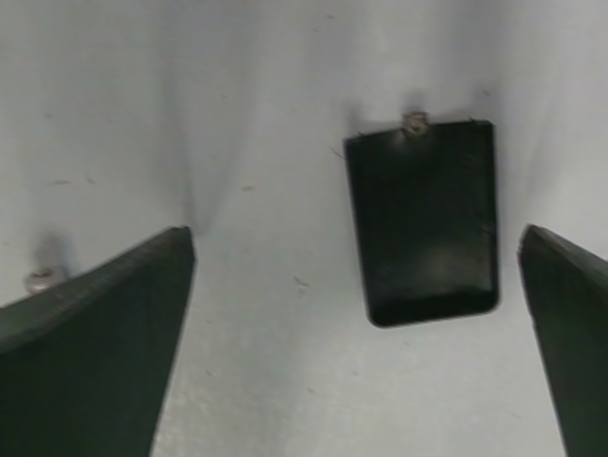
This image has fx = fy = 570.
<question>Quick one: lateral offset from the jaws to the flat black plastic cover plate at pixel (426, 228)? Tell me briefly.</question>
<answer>About 20 mm to the right.</answer>
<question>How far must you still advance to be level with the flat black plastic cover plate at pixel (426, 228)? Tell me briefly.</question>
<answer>Around 7 mm forward.</answer>
